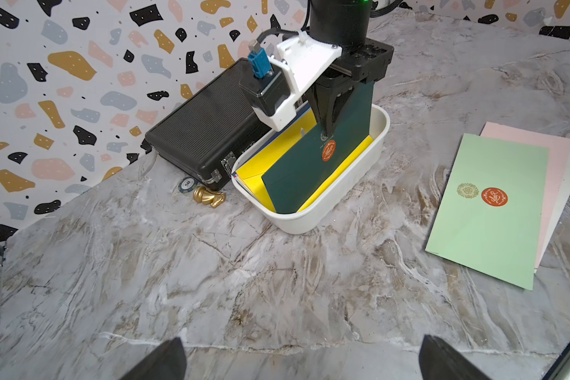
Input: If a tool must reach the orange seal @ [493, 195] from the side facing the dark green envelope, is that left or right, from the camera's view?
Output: Left.
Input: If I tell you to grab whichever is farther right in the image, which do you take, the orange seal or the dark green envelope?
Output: The orange seal.
